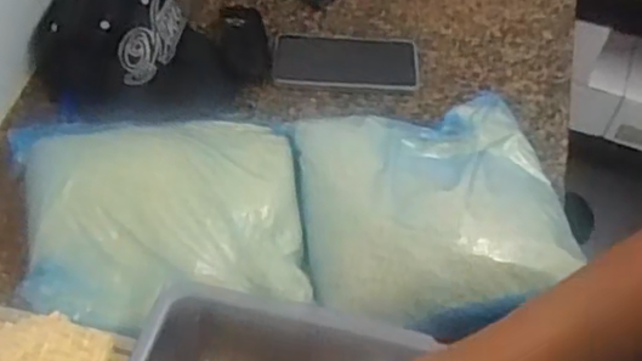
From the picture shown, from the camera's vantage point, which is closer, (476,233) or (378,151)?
(476,233)

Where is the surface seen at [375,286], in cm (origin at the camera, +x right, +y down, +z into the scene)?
(4.7, 9.1, 63.1)

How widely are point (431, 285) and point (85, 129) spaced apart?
364mm

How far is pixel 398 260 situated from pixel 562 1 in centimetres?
49.1

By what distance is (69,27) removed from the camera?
2.519ft

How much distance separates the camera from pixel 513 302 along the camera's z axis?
2.081 feet

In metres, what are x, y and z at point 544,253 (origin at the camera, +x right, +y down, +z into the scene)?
(0.197, 0.064, 0.645)

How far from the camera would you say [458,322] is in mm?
628

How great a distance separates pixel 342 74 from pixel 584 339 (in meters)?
0.50

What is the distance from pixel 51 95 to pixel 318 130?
0.32m

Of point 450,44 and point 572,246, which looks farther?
point 450,44

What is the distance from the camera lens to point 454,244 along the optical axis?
2.087ft

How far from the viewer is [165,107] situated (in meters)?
0.81

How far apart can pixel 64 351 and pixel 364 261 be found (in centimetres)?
25.8

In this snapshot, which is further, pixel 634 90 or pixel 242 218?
pixel 634 90

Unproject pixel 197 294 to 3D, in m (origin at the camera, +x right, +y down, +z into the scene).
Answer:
(-0.093, 0.086, 0.549)

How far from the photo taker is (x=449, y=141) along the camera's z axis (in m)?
0.72

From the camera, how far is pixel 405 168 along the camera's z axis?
693 mm

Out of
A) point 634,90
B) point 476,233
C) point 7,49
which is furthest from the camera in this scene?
point 634,90

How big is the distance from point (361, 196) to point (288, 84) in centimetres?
21.6

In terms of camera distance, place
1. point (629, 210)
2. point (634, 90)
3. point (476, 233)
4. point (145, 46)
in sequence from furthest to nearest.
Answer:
point (629, 210) > point (634, 90) > point (145, 46) > point (476, 233)

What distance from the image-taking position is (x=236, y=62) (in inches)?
33.02

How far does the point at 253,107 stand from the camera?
82.4 centimetres
